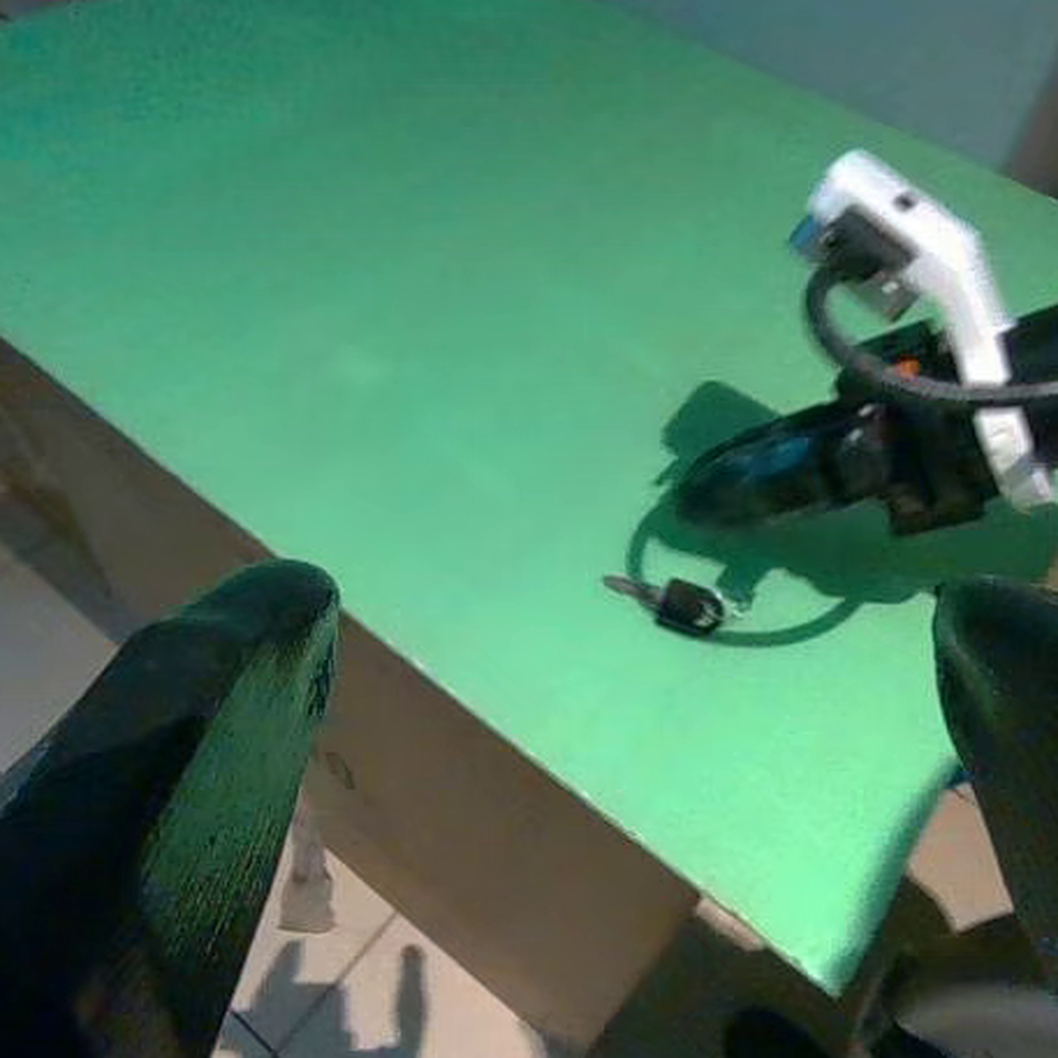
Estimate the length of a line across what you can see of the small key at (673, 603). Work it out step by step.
Real size ≈ 4.3 cm
Edges: (604, 580), (722, 620)
Size in the image = √((722 - 604)² + (620 - 580)²) = 125 px
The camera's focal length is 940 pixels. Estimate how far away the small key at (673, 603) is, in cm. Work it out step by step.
Distance = focal length · real size / size in the image = 940 · 4.3 / 125 = 32.3 cm
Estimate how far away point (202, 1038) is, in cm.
7.5
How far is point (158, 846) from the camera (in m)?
0.061
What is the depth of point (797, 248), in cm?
26.1
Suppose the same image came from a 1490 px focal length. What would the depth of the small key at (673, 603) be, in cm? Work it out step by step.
Distance = focal length · real size / size in the image = 1490 · 4.3 / 125 = 51.3 cm
